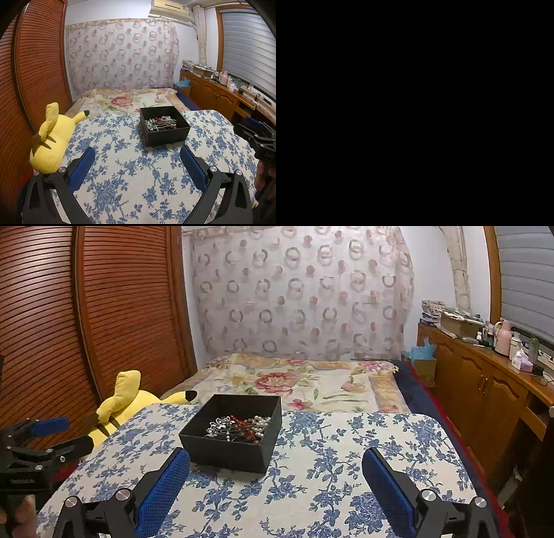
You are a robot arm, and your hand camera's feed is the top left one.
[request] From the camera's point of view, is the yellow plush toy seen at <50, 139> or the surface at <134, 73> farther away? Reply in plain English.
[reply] Farther: the surface at <134, 73>
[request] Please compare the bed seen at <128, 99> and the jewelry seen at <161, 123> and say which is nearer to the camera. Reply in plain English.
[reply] The jewelry.
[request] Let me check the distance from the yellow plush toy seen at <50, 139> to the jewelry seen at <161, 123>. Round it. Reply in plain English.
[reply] My estimate is 54 cm.
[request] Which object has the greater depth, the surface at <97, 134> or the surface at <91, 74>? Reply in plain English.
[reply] The surface at <91, 74> is farther.
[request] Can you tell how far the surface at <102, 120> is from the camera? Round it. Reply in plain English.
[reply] 40 cm from the camera.
